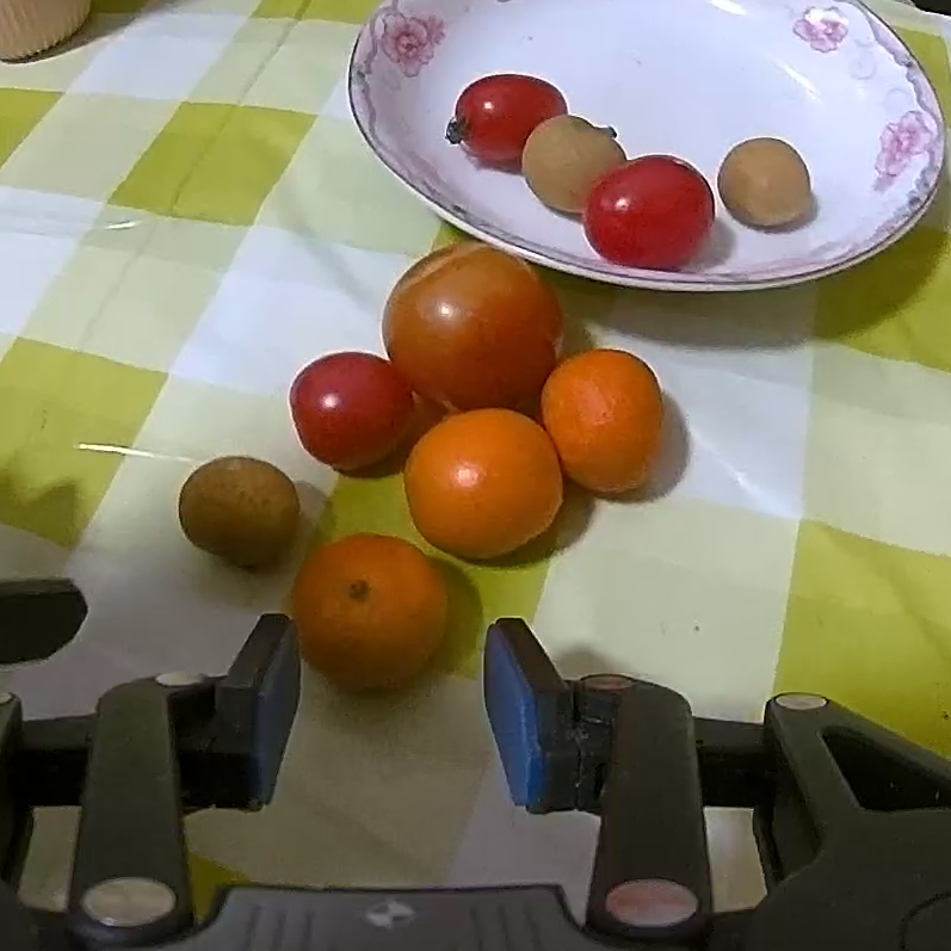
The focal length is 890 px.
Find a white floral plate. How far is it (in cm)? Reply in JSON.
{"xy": [689, 42], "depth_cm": 28.5}
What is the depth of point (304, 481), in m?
0.22
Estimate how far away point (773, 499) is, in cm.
20.3
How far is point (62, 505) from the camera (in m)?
0.22
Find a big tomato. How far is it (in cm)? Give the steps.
Position in the image: (470, 328)
Edges: (396, 285), (550, 371)
Span in the image = √((550 − 396)² + (371 − 285)²) = 176 px
Actual span ≈ 4.1 cm
Distance = focal length × actual span / span in the image = 890 × 4.1 / 176 = 20.7 cm
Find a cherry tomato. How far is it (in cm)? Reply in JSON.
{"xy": [649, 215], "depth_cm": 21.4}
